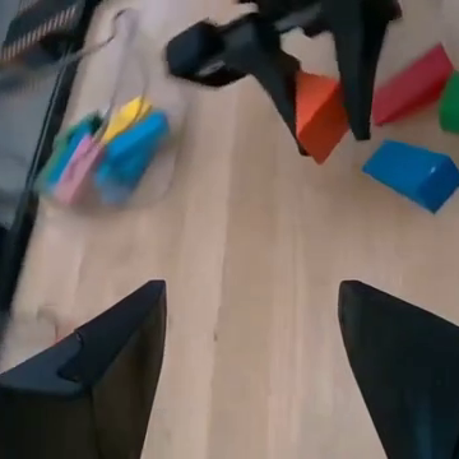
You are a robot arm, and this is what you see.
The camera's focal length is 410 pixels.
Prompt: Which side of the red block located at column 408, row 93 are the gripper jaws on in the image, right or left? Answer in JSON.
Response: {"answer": "left"}

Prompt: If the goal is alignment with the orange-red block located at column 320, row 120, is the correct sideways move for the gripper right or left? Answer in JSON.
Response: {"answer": "right"}

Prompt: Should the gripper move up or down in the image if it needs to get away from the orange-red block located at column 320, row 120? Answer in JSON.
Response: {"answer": "down"}

